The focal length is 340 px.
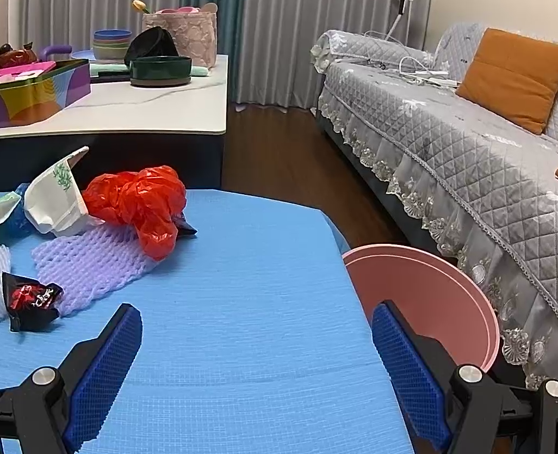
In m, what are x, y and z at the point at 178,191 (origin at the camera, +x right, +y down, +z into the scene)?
(-0.101, -0.035, 0.325)

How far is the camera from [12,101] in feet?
1.204

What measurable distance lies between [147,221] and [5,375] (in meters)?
0.205

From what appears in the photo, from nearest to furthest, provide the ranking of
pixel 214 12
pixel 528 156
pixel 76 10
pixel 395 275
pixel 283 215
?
pixel 283 215 < pixel 395 275 < pixel 528 156 < pixel 214 12 < pixel 76 10

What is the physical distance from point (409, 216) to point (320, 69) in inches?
42.10

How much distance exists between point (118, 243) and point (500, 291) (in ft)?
2.166

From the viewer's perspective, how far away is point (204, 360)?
255 mm

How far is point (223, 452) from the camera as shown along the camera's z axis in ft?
0.631

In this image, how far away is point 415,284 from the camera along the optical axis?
1.636 feet

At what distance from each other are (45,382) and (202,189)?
1.374 feet

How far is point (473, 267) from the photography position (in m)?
0.606

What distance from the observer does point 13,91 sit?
0.360 meters

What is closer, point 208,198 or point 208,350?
point 208,350

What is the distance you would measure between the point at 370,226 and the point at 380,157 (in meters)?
0.233

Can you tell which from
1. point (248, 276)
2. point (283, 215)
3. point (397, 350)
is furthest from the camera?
point (283, 215)

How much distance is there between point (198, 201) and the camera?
45.1 cm

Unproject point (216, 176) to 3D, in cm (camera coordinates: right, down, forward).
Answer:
(-8.7, -7.1, 46.1)

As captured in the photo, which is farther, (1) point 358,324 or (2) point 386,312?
(1) point 358,324

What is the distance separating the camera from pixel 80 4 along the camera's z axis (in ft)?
5.179

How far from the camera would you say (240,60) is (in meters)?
2.023

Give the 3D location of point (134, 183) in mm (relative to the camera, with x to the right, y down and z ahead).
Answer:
(-146, -44, 314)

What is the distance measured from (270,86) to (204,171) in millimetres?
1943

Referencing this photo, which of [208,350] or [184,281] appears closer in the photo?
[208,350]
